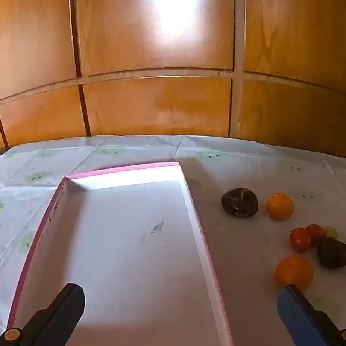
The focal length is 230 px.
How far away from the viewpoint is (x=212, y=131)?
0.540m

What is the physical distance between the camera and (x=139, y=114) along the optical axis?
1.813ft

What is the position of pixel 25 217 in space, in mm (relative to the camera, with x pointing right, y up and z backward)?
(-235, -58, -308)

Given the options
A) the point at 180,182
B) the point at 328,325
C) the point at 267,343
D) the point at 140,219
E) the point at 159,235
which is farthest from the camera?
the point at 180,182

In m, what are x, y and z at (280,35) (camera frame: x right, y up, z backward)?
(0.219, 0.308, -0.394)

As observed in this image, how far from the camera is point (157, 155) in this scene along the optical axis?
0.448 metres

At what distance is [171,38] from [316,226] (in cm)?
45.3

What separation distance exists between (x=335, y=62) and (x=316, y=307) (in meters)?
0.500

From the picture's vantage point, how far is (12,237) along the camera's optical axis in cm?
26.8

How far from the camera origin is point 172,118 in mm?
545

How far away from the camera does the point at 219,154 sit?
446 mm

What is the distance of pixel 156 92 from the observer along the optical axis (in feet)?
1.706

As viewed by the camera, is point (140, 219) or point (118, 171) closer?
point (140, 219)

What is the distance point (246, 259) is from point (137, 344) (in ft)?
0.473

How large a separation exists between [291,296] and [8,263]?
308mm

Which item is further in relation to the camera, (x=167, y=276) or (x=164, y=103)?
(x=164, y=103)

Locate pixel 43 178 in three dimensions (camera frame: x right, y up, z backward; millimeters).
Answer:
(-255, 0, -406)

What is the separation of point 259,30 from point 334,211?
386 mm

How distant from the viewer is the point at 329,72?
40.1 centimetres

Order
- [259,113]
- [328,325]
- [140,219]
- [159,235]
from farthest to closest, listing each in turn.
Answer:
[259,113]
[140,219]
[159,235]
[328,325]

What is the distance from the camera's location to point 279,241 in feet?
0.819

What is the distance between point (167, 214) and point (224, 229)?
74mm

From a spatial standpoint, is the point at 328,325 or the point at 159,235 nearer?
the point at 328,325
